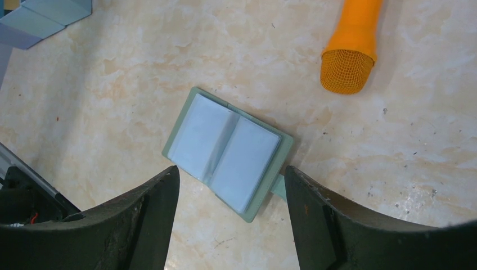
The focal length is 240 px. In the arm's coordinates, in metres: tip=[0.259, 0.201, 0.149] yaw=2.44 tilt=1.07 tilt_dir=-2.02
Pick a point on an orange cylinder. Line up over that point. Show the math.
Orange cylinder: at (348, 55)
Spot straight below the gripper: (279, 171)
Offset right in the picture ≈ 0.072 m
Offset up in the picture ≈ 0.100 m
Picture right, in the arm's axes = (cos(yaw), sin(yaw)) = (cos(2.44), sin(2.44)) = (-0.764, 0.645)
Picture up, in the arm's axes = (-sin(yaw), cos(yaw)) = (-0.645, -0.764)
Move = offset right · picture right + offset up · picture up = 0.072 · (-0.764, 0.645) + 0.100 · (-0.645, -0.764) = (-0.120, -0.030) m
New position = tip + move = (0.259, 0.201) + (-0.120, -0.030) = (0.139, 0.171) m
Distance to move = √((-0.120)² + (-0.030)²) = 0.124 m
Lined up to begin with (within 0.02 m)? 0.124 ≥ 0.02, so no
